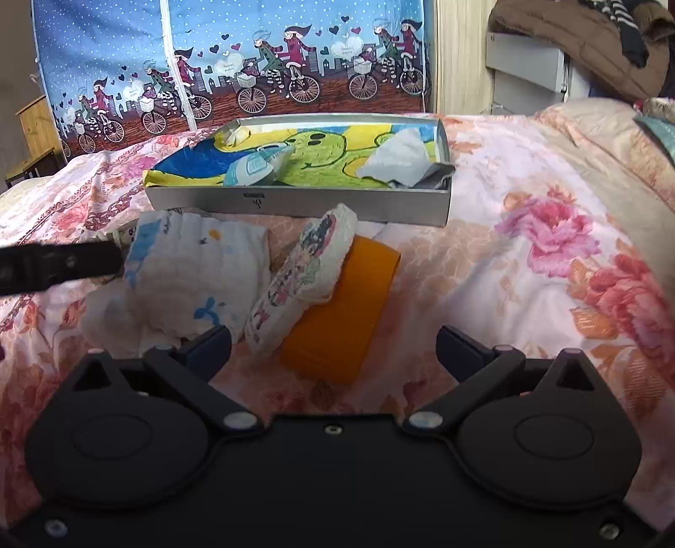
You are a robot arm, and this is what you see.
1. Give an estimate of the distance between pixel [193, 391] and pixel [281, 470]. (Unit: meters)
0.035
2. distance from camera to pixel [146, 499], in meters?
0.034
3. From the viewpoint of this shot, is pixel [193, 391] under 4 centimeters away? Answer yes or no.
No
